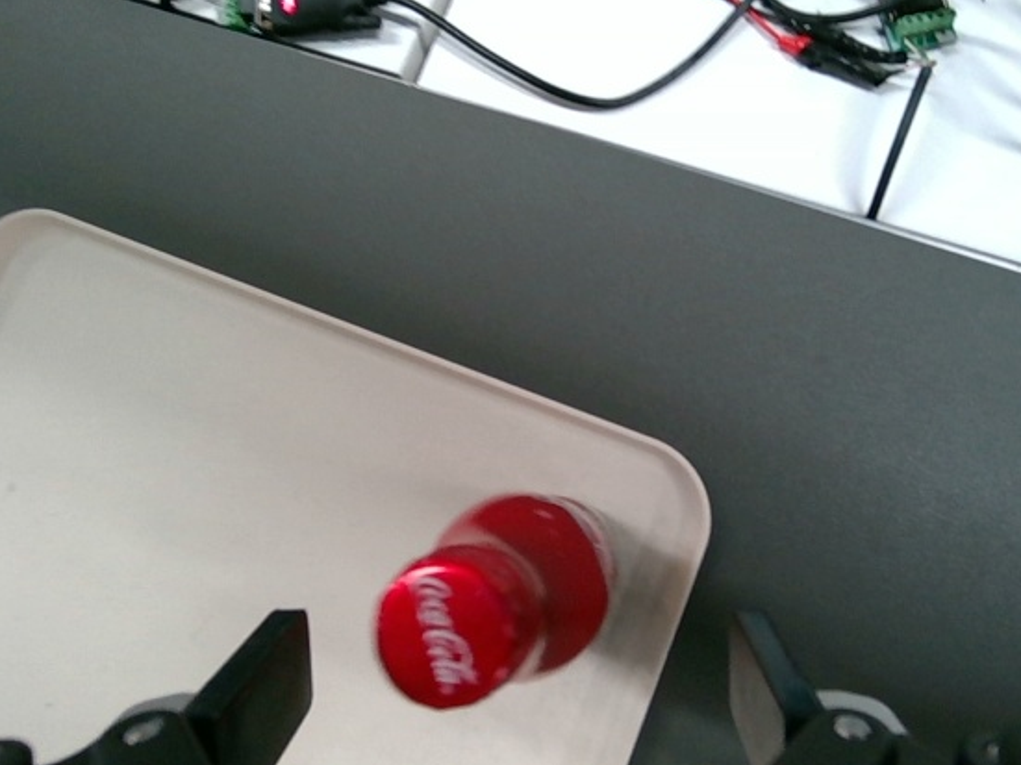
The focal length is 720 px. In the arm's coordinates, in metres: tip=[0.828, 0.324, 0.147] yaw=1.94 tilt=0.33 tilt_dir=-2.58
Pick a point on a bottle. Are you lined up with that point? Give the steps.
Bottle: at (493, 604)
Going straight down, the gripper lands at: (512, 624)
Gap right in the image ≈ 0.001 m
Gap up in the image ≈ 0.007 m
Image right, in the arm's axes = (cos(yaw), sin(yaw)) = (cos(1.94), sin(1.94)) = (-0.361, 0.933)
Image up, in the arm's axes = (-sin(yaw), cos(yaw)) = (-0.933, -0.361)
Move = gap right × image right + gap up × image up = 0.001 × (-0.361, 0.933) + 0.007 × (-0.933, -0.361) = (-0.007, -0.002) m
Target = tip + move = (0.828, 0.324) + (-0.007, -0.002) = (0.821, 0.322) m
Length of the move = √((-0.007)² + (-0.002)²) = 0.007 m
Lined up (within 0.02 m)? 0.007 < 0.02, so yes
